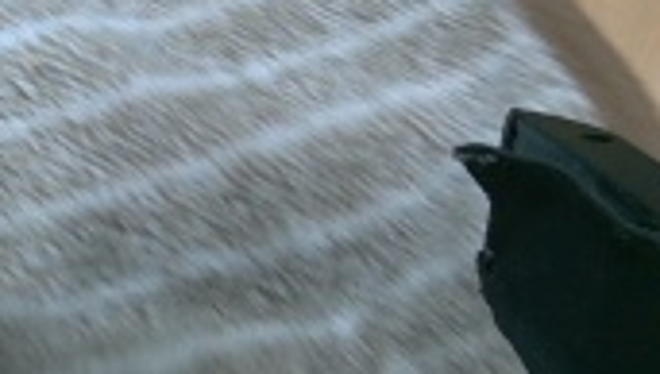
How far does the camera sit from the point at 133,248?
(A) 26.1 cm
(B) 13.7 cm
B
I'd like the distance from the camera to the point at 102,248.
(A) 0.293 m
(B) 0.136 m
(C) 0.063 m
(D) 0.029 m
B
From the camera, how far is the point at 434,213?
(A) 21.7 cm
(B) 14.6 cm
B
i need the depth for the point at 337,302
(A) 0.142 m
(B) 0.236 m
A
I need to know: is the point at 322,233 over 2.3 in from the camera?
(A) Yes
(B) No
A
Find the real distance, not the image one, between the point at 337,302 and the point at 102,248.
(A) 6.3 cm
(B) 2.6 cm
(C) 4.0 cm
C
